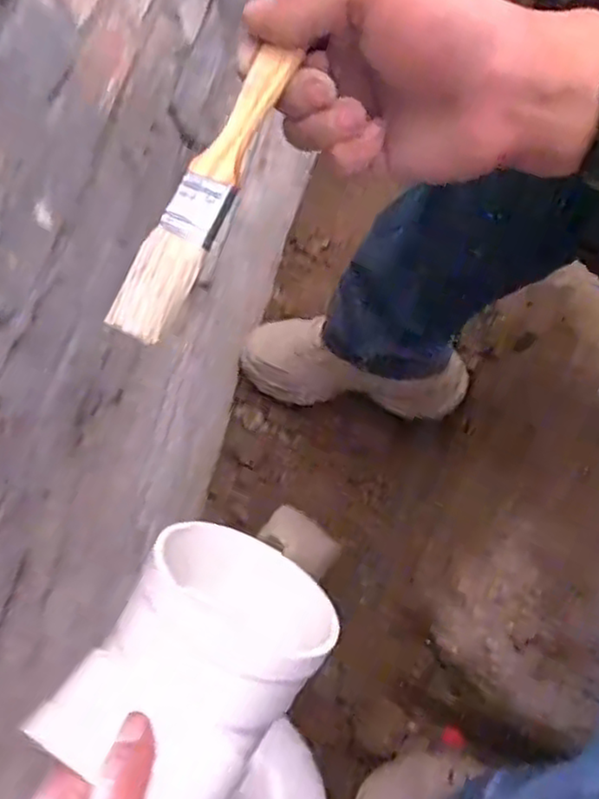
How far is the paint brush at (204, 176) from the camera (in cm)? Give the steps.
Edges: (277, 48), (131, 335)
Actual size across the line of sight: about 13.1 cm
Apparent size = sqrt((277 - 131)^2 + (335 - 48)^2) = 322 px
Focal length: about 680 px
Depth = focal length * actual size / apparent size = 680 * 13.1 / 322 = 27.7 cm
